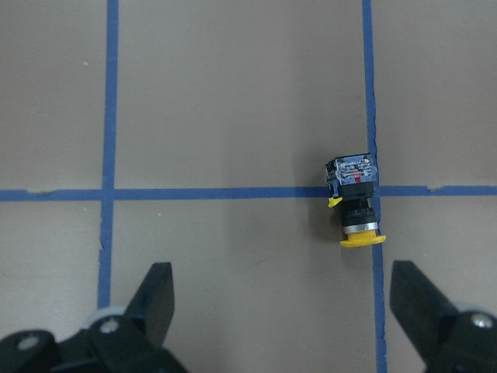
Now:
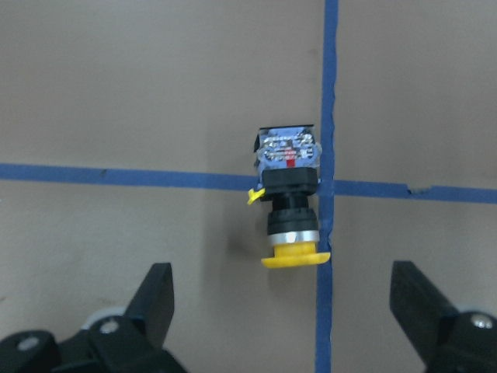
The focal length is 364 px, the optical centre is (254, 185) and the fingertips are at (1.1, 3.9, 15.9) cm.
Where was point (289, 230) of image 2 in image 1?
[359, 223]
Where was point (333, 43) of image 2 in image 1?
[372, 89]
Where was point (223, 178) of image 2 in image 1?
[306, 189]
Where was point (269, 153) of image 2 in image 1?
[343, 174]
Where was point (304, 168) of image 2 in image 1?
[366, 182]
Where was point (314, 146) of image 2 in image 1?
[372, 167]
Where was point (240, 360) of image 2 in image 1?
[324, 307]
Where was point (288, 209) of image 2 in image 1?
[358, 209]
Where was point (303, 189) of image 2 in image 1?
[366, 196]
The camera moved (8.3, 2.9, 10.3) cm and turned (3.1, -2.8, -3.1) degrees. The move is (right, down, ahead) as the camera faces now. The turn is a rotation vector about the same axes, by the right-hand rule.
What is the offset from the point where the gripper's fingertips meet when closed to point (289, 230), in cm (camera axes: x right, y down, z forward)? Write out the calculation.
Match in image 1: (359, 223)
Lens distortion: small
Corrected for the turn = (359, 223) rotated by (-3.1, 2.8, 3.1) degrees = (377, 250)
Disparity in x = 377 - 289 = 88 px
Pixels from centre = 377 - 254 = 123 px
Depth = (focal length · move right - pixels from centre · move ahead) / disparity = (364 · 8.3 - 123 · 10.3) / 88 = (3021.2 - 1266.9) / 88 = 1754.3 / 88 = 19.9 cm
Right of the camera = (x - centre x) · depth / focal length = (289 - 254) · 19.9 / 364 = 1.9 cm
Down from the camera = (y - centre y) · depth / focal length = (230 - 185) · 19.9 / 364 = 2.5 cm
From the fingertips = (right, down, depth) - fingertips = (1.9, 2.5, 19.9) - (1.1, 3.9, 15.9) = (0.8, -1.4, 4.0) cm
Would the fingertips close on that exact spot? no
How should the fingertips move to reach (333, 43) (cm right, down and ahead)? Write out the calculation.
Match in image 1: (372, 89)
Lens distortion: small
Corrected for the turn = (372, 89) rotated by (-3.1, 2.8, 3.1) degrees = (395, 115)
Disparity in y = 115 - 43 = 72 px
Pixels from centre = 115 - 185 = -70 px
Depth = (focal length · move down - pixels from centre · move ahead) / disparity = (364 · 2.9 - (-70) · 10.3) / 72 = (1055.6 - (-721)) / 72 = 1776.6 / 72 = 24.7 cm
Right of the camera = (x - centre x) · depth / focal length = (333 - 254) · 24.7 / 364 = 5.4 cm
Down from the camera = (y - centre y) · depth / focal length = (43 - 185) · 24.7 / 364 = -9.6 cm
From the fingertips = (right, down, depth) - fingertips = (5.4, -9.6, 24.7) - (1.1, 3.9, 15.9) = (4.3, -13.5, 8.8) cm
Would the fingertips close on that exact spot? no
